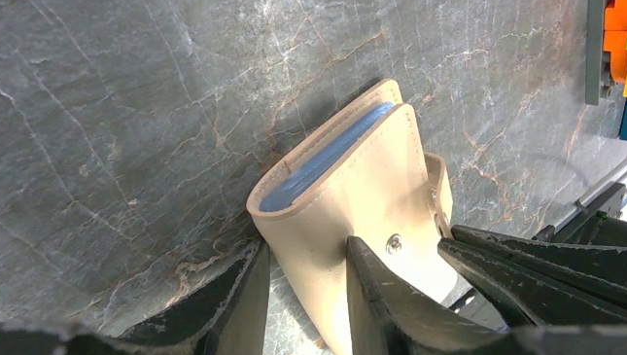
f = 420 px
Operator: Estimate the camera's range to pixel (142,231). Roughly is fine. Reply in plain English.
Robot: It's about 120 mm away.
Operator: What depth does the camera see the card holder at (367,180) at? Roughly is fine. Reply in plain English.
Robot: Depth: 144 mm.
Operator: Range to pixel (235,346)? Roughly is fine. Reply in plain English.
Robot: It's 80 mm away.
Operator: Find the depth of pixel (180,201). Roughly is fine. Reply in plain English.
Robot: It's about 126 mm away.
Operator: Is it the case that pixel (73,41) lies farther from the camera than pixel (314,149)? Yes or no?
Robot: no
